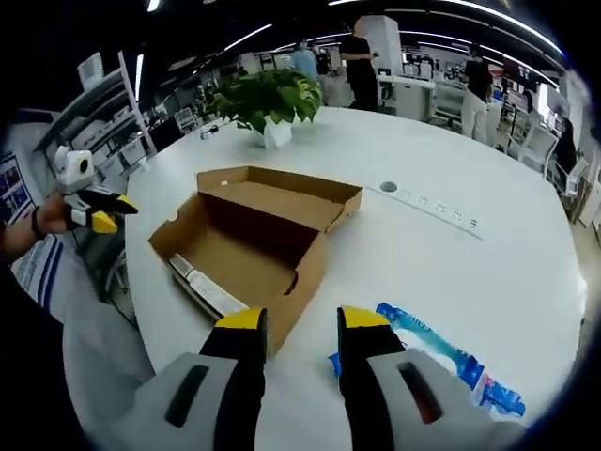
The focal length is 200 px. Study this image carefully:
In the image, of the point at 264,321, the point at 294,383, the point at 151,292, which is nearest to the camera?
the point at 264,321

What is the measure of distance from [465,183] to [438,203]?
0.14m

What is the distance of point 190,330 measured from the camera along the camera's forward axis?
0.25 meters

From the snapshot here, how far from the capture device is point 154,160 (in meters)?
1.09

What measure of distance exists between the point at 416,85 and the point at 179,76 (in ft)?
19.85

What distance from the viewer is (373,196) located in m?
0.39

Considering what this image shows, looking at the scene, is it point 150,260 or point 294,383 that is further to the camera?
point 150,260

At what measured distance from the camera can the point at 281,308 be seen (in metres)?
0.19

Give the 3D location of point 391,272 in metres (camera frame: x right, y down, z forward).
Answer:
(0.135, 0.075, 0.270)

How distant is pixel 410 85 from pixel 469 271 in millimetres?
2901

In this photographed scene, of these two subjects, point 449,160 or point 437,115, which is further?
point 437,115

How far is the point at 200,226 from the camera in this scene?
388 millimetres

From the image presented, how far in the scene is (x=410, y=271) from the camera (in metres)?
0.26

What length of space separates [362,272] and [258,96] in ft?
1.79

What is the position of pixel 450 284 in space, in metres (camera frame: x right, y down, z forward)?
(0.226, 0.095, 0.228)

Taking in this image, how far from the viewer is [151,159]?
1.16m

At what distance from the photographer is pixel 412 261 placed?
0.27 m
